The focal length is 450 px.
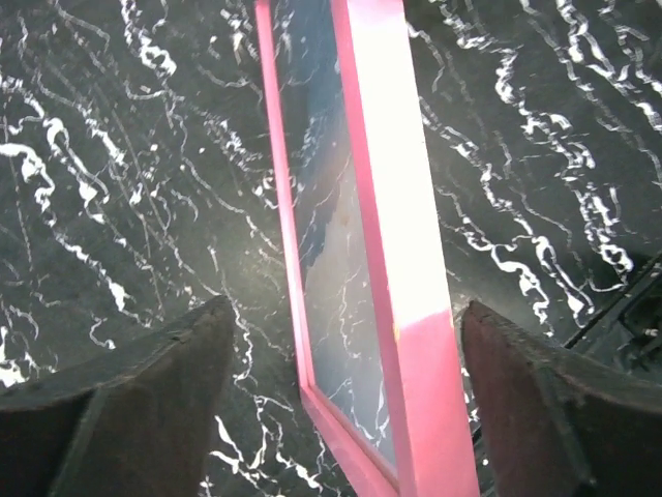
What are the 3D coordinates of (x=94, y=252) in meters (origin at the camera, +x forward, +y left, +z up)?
(0.460, 0.237, -0.004)

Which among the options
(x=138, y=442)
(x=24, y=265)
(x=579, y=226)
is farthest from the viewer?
(x=579, y=226)

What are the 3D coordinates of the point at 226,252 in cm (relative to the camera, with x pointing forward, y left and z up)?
(46.8, 10.8, -0.4)

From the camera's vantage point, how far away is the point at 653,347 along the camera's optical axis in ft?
1.554

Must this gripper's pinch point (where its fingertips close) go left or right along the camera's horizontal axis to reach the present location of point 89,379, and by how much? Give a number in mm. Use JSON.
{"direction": "left", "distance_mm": 48}

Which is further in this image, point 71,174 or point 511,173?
point 511,173

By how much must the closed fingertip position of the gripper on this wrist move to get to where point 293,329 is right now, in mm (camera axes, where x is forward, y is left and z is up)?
(314, 44, -65)

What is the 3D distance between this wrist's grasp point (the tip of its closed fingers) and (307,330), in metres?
0.303

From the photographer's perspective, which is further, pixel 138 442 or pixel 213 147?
pixel 213 147

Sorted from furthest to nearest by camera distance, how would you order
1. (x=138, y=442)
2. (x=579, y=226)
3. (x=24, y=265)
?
(x=579, y=226), (x=24, y=265), (x=138, y=442)

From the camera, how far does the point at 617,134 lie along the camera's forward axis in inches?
20.29

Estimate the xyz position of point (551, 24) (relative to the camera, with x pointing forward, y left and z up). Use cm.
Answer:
(52.6, -26.8, 27.1)

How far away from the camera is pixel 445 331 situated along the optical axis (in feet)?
0.468

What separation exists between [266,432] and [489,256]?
11.83 inches

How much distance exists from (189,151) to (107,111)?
95 mm

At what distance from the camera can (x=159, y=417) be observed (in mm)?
91

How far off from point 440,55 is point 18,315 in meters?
0.523

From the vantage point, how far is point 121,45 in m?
0.487

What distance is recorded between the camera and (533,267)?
19.24 inches

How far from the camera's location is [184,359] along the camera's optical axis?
103 millimetres

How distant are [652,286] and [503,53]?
0.322 m

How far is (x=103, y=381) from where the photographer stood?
79 mm

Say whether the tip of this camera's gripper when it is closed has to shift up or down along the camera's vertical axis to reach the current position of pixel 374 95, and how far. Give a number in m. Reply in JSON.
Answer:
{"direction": "up", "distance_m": 0.068}

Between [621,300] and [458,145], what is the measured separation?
0.259 metres

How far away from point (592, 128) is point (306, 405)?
1.481ft

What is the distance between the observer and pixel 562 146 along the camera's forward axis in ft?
1.668

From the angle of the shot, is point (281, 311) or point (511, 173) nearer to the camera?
point (281, 311)
